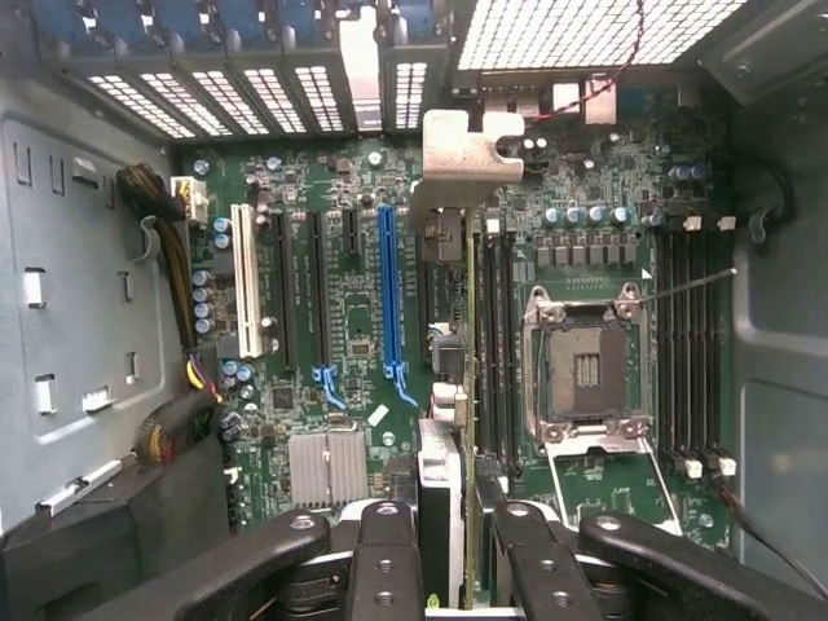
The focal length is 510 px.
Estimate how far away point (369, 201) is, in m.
0.294
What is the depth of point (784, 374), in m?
0.271
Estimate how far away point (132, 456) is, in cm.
23.1
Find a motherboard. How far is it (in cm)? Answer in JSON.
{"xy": [331, 316], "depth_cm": 29.9}
